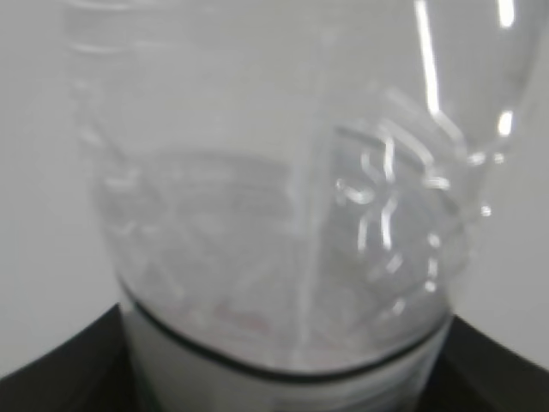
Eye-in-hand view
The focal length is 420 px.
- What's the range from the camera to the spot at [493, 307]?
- 22.0 cm.
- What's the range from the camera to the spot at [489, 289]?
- 22.5 cm.
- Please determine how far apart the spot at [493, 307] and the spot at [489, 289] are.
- 1.0 cm.
